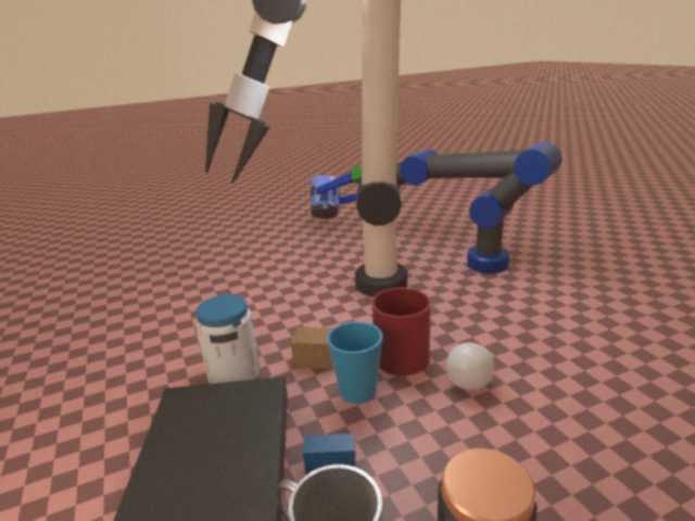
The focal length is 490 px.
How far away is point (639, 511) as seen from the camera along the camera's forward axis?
52.1cm

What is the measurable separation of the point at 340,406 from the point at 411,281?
39.0cm

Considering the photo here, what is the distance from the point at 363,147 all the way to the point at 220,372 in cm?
45.3

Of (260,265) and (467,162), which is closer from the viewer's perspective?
(467,162)

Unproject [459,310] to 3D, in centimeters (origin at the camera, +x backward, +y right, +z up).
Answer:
(-90.4, 20.7, -9.3)

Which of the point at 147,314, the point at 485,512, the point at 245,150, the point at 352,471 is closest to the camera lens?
the point at 485,512

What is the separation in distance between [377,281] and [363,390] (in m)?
0.31

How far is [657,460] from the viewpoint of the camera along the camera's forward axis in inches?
22.77

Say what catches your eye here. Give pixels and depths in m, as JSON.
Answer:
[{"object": "block", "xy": [328, 452], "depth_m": 0.575}, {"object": "cup", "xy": [355, 365], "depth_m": 0.656}, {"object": "jar", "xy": [227, 339], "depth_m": 0.699}, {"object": "ball", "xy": [470, 366], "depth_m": 0.673}]

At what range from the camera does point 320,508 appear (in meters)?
0.50

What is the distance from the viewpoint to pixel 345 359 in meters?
0.65

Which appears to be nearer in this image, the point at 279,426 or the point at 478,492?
the point at 478,492

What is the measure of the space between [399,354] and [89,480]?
0.43 m

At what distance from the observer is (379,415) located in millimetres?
674

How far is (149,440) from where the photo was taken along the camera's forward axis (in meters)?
0.60

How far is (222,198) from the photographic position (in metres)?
1.63

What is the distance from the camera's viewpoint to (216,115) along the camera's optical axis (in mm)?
882

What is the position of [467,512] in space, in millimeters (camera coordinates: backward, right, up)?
(-382, 93, -196)
